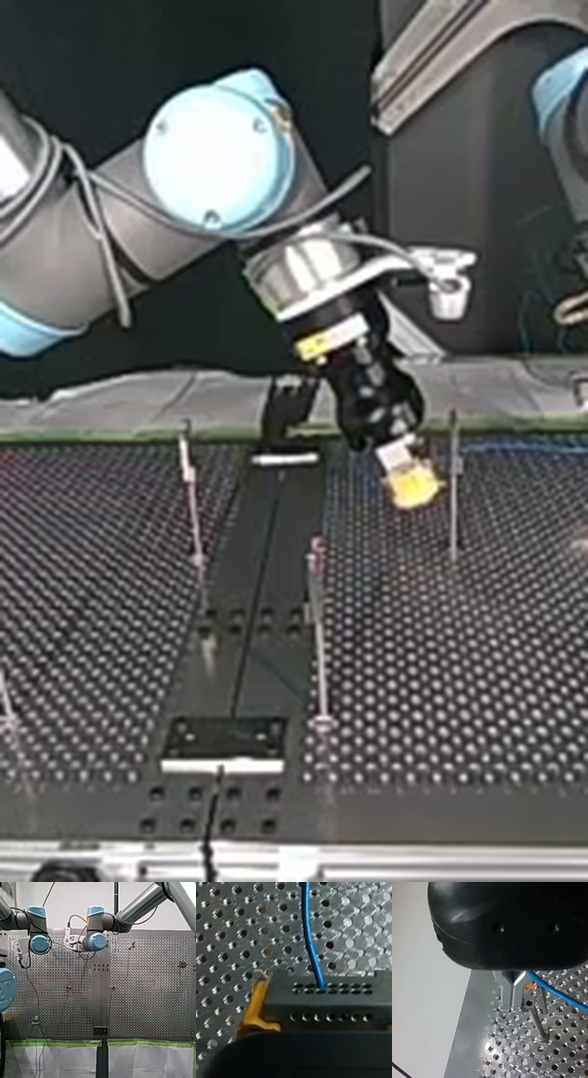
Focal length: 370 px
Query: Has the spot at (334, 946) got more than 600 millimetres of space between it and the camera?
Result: no
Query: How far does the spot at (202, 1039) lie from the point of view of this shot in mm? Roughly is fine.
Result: 369 millimetres
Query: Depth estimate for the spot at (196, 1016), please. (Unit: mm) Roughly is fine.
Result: 370 millimetres
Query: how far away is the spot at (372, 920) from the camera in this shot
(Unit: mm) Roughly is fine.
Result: 344 millimetres
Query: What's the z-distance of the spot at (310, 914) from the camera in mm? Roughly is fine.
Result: 350 millimetres
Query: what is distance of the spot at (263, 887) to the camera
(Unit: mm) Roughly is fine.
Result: 355 millimetres
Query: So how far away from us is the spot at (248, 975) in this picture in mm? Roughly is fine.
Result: 365 millimetres
